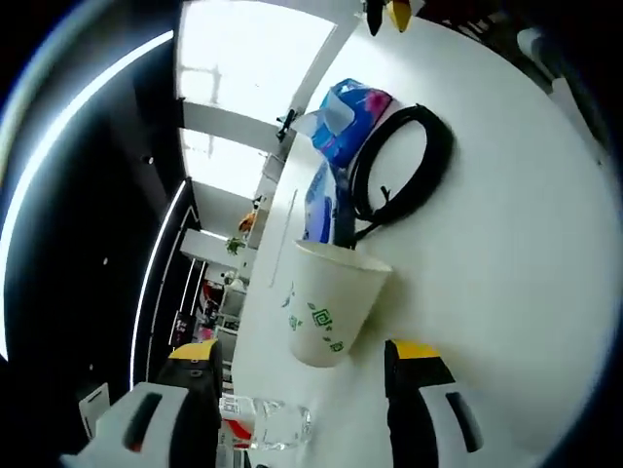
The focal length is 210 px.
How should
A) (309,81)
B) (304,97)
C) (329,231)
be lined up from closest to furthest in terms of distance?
(329,231) < (309,81) < (304,97)

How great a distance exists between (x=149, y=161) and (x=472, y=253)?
3.889m

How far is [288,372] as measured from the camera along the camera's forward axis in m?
0.267

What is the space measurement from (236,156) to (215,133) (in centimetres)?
80.5

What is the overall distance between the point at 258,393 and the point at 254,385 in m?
0.064

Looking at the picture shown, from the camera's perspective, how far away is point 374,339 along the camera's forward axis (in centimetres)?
13.9

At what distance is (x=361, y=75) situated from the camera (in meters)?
0.439

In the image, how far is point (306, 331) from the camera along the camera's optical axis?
138mm

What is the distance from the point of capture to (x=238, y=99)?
239.2 cm

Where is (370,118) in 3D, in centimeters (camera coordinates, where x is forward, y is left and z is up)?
(23.1, -8.4, 17.4)

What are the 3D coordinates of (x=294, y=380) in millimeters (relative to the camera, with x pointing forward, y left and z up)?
(239, 19, -183)

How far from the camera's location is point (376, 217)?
167 millimetres

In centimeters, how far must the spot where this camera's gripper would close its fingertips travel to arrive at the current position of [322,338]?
2.0

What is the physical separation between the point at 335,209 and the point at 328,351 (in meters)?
0.163

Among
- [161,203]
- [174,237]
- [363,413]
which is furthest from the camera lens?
[174,237]

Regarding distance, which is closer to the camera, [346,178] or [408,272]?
[408,272]

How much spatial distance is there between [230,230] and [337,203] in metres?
6.280

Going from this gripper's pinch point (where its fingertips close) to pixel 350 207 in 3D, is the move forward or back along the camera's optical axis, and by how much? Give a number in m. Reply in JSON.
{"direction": "forward", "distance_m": 0.108}

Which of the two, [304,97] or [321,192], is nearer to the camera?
[321,192]

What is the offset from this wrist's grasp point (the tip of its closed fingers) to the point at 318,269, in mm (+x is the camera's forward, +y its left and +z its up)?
(3, -9, 36)

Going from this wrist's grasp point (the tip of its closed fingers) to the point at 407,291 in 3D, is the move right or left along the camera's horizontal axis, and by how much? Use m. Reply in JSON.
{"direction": "right", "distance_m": 0.070}

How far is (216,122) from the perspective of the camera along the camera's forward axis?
9.179ft

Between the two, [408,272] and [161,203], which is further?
[161,203]

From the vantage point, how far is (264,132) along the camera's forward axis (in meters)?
2.917

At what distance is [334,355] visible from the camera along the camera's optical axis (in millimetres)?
137

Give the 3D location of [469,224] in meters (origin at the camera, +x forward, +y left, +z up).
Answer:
(0.091, -0.092, 0.013)

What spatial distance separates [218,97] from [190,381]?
139.61 inches
